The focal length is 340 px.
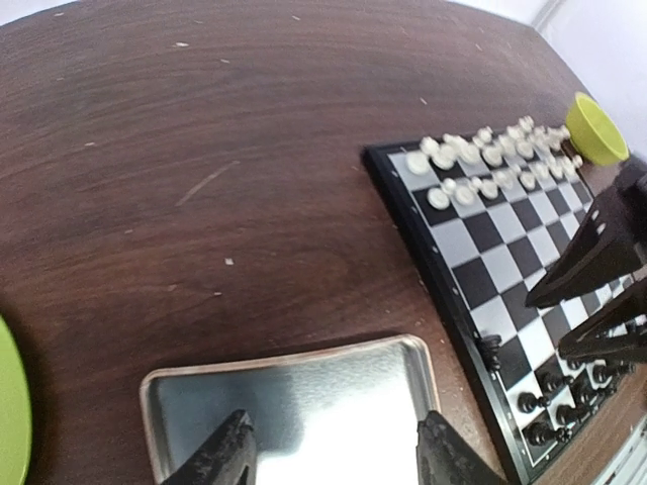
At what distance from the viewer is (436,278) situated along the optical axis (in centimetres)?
22.1

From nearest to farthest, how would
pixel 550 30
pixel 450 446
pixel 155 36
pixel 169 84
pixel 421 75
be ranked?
pixel 450 446 < pixel 169 84 < pixel 155 36 < pixel 421 75 < pixel 550 30

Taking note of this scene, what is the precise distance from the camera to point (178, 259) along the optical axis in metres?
0.197

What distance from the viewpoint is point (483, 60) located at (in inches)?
16.00

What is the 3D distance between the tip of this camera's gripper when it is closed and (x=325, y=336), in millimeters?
109

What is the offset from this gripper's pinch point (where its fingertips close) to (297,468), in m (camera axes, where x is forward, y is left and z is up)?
(0.072, 0.021, -0.069)

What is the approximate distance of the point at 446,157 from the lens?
0.832ft

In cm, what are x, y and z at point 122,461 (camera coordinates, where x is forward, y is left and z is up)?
(14.2, 11.8, -11.8)

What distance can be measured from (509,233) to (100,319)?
300 mm

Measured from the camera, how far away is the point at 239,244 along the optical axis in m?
0.211

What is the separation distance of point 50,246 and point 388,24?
44.3 cm

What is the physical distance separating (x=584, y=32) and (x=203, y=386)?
37.11 inches

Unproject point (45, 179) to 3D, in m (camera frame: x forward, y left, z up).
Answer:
(0.190, 0.215, 0.054)

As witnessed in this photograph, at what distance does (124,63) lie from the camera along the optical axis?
249 millimetres

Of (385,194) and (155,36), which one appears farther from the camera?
(155,36)

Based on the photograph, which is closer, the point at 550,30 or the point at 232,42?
the point at 232,42

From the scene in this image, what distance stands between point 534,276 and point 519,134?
0.121 metres

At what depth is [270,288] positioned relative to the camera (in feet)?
0.674

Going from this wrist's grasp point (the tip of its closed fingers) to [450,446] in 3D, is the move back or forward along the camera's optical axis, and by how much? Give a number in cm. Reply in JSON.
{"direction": "back", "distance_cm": 2.3}

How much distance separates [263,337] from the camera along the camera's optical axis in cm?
19.3

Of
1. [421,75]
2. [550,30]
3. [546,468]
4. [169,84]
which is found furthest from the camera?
[550,30]

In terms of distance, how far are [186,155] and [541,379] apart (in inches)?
12.20

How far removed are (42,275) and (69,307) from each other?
0.107 ft

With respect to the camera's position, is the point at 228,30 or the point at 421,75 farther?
the point at 421,75

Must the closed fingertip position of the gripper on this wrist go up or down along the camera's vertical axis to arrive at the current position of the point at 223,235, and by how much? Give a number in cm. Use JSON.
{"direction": "up", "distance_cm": 6.3}

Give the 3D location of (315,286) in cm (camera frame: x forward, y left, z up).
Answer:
(21.3, 1.0, -2.2)

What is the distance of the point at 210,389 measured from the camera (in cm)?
17.1
